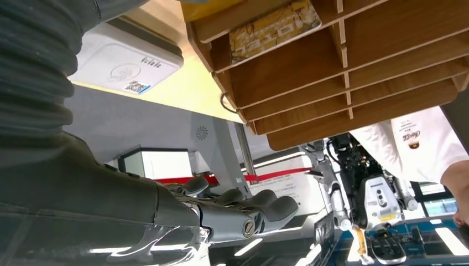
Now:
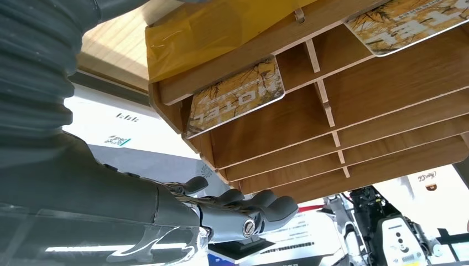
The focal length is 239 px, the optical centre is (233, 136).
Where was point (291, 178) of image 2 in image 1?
[302, 119]
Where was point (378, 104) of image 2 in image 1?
[386, 46]
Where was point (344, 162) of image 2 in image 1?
[351, 103]
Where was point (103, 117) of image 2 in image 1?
[129, 61]
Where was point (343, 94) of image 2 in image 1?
[356, 38]
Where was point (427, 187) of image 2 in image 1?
[410, 146]
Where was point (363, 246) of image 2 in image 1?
[347, 203]
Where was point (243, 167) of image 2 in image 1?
[260, 107]
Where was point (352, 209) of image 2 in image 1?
[338, 171]
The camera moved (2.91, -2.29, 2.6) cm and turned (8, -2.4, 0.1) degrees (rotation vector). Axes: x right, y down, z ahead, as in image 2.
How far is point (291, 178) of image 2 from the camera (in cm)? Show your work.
Match in image 1: (302, 119)
Lens distortion: small
Without the rotation = (302, 119) rotated by (-8, 2.4, -0.1) degrees = (313, 152)
Parallax in y = 152 - 178 = -26 px
Pixels from centre = 152 - 136 = 16 px
Depth = (focal length * move down - pixels from centre * move ahead) / parallax = (239 * (-2.29) - 16 * 2.6) / (-26) = (-547.31 - 41.6) / (-26) = -588.91 / (-26) = 22.7 cm
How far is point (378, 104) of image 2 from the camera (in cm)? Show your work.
Match in image 1: (386, 46)
Lens distortion: small
Without the rotation = (386, 46) rotated by (-8, 2.4, -0.1) degrees = (394, 80)
Parallax in y = 80 - 104 = -24 px
Pixels from centre = 80 - 136 = -56 px
Depth = (focal length * move down - pixels from centre * move ahead) / parallax = (239 * (-2.29) - (-56) * 2.6) / (-24) = (-547.31 - (-145.6)) / (-24) = -401.71 / (-24) = 16.7 cm
